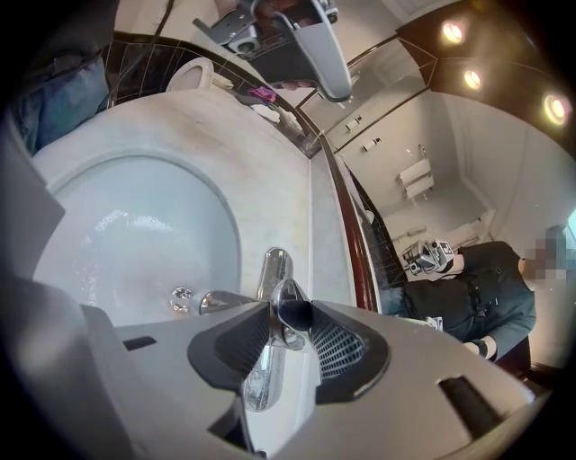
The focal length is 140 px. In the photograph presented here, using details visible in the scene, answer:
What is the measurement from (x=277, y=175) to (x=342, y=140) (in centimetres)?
109.2

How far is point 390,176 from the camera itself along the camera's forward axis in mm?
1175

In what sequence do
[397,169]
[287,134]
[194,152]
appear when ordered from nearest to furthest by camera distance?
[194,152], [287,134], [397,169]

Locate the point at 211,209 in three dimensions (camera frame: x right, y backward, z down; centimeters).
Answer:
(-13.8, -22.3, -4.2)

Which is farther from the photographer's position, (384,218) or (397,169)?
(384,218)

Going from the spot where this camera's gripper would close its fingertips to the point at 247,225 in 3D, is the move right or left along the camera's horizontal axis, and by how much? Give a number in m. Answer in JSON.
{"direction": "left", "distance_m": 0.071}

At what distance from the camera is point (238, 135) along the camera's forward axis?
13.75 inches

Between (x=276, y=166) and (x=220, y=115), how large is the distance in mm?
263

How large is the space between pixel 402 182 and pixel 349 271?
155.9 cm

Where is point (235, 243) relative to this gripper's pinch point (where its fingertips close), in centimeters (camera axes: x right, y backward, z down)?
(-8.6, -11.9, -3.5)

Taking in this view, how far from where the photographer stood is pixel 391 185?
4.086ft

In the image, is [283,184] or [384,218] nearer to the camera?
[283,184]

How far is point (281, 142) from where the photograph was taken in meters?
0.55

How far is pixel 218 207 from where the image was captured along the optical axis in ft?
0.76

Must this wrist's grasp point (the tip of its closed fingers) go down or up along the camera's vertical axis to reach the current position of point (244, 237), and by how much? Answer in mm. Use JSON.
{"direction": "up", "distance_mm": 45}

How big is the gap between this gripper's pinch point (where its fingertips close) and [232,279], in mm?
123

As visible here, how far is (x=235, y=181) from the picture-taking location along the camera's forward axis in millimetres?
270

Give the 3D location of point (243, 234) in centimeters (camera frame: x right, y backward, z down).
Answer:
(-8.1, -23.3, 0.4)

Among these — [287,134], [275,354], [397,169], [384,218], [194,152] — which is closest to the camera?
[275,354]

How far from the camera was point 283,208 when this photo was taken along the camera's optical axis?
34.4 cm

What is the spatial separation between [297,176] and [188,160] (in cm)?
37.3

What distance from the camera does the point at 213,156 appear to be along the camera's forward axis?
254 mm

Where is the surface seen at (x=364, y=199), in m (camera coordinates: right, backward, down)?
(0.890, -1.474, -0.394)

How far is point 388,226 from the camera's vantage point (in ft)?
5.09

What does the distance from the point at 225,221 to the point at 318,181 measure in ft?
1.30

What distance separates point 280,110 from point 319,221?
0.86 metres
